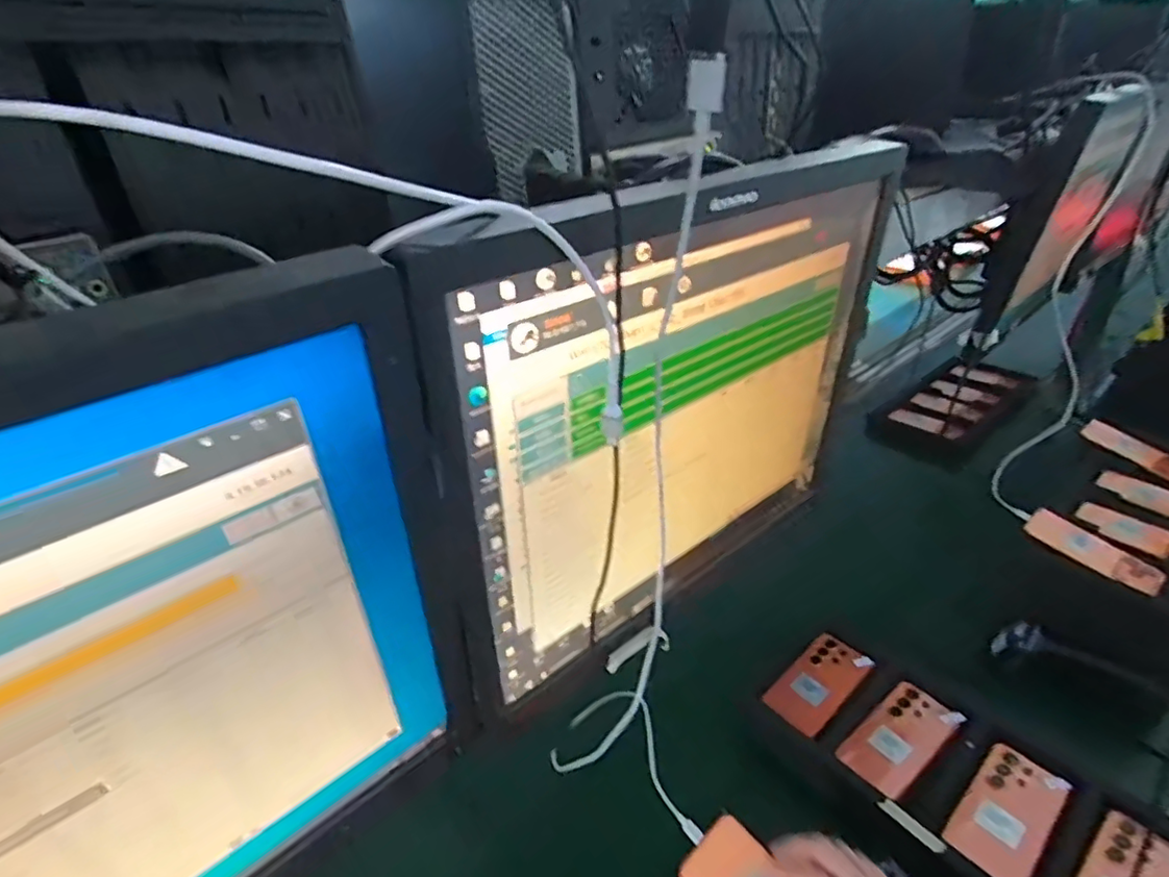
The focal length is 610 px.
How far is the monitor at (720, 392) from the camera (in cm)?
39.7
